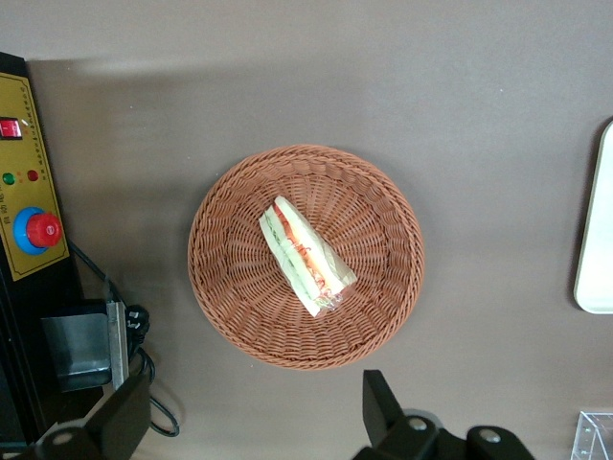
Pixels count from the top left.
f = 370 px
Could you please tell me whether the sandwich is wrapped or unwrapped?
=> The sandwich is wrapped in clear plastic.
Looking at the picture, what's the actual width of the round reddish-brown basket located at (222, 287) in meters?
=> Approx. 0.291 m
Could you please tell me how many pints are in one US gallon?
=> 8 pints
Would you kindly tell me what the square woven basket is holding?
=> The basket is round, and holds a sandwich.
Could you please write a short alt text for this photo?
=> A wrapped sandwich rests in a round woven basket on a grey surface, beside a control panel.
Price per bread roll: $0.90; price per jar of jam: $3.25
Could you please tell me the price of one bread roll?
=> $0.90
